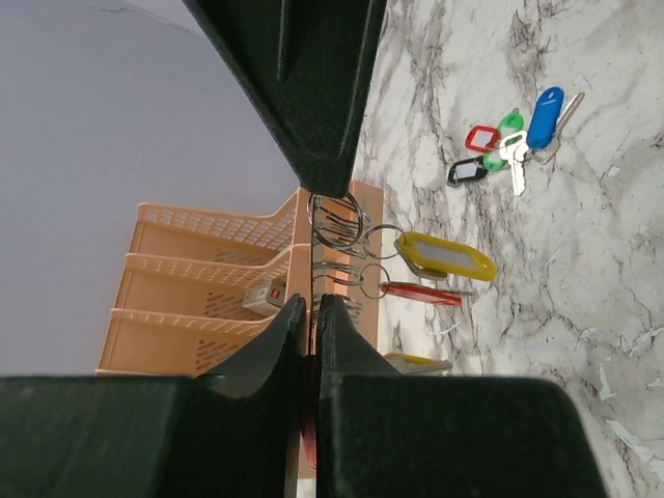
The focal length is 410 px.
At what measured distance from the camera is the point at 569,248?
0.873 feet

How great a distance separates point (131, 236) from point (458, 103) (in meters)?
0.537

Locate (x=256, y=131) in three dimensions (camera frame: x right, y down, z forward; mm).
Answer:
(-161, -250, 825)

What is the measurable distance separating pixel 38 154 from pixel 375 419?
2.546ft

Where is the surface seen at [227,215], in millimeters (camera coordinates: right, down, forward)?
(-164, -59, 618)

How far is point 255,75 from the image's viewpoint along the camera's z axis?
0.356 feet

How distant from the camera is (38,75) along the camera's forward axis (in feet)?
2.156

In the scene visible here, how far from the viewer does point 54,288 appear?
0.593 metres

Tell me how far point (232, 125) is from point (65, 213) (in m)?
0.339

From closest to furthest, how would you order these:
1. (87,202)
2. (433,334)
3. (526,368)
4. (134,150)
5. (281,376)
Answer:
(281,376) → (526,368) → (433,334) → (87,202) → (134,150)

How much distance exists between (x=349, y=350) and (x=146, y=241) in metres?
0.650

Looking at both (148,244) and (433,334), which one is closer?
(433,334)

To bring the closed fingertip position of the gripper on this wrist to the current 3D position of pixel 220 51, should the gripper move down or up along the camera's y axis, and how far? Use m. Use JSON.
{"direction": "up", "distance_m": 0.071}

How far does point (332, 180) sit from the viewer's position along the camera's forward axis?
118mm

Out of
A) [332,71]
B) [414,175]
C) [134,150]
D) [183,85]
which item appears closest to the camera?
[332,71]

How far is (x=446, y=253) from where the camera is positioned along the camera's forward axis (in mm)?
178

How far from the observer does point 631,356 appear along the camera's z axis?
8.61 inches

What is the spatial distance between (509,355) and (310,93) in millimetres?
250

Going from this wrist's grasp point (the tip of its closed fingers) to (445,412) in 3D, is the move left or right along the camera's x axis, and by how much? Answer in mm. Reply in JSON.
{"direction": "right", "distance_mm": 16}

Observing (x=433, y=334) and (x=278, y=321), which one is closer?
(x=278, y=321)

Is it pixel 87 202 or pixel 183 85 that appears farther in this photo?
pixel 183 85

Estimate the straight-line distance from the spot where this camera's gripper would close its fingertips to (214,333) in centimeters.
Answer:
56.7

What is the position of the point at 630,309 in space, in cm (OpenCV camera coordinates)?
(16.4, 3.1, 22.4)

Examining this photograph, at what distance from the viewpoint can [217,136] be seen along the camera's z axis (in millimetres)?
781

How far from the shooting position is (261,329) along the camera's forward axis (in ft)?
1.964

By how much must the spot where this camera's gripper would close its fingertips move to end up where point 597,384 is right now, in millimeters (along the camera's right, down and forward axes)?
(158, 56, 82)

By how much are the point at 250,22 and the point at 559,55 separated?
0.296 metres
